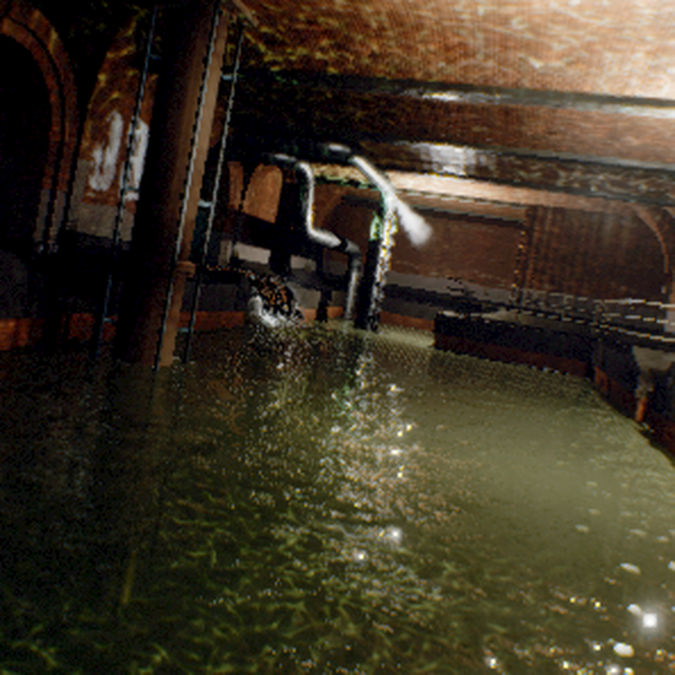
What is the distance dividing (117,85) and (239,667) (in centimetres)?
1121

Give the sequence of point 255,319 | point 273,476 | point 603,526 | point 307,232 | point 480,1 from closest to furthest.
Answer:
1. point 480,1
2. point 603,526
3. point 273,476
4. point 255,319
5. point 307,232

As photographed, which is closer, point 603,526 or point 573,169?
point 603,526

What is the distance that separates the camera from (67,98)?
13.9 metres

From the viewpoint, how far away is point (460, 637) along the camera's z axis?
13.7 metres

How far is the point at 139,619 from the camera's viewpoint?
11581 mm

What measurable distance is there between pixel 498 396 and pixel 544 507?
4.61 metres

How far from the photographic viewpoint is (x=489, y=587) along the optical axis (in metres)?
16.0

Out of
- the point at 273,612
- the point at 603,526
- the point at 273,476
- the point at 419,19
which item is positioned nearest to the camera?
the point at 419,19

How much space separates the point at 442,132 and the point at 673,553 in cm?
1028

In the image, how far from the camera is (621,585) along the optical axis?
1525cm

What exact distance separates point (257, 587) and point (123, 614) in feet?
9.80

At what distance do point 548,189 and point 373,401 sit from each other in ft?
51.5

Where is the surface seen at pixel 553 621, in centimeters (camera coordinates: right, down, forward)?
(381, 506, 1426)

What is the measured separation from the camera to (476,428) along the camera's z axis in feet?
84.2

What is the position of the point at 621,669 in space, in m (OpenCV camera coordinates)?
(4.25, 5.00, 12.23)

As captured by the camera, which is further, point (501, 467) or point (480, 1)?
point (501, 467)

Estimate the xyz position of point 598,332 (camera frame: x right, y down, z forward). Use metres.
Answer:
(8.84, -0.30, 26.28)

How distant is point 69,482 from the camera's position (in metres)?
13.4

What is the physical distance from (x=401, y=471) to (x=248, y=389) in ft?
18.0

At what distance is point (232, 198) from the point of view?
23.8 meters

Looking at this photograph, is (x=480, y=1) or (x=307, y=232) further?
(x=307, y=232)

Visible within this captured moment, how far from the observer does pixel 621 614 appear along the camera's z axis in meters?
13.8
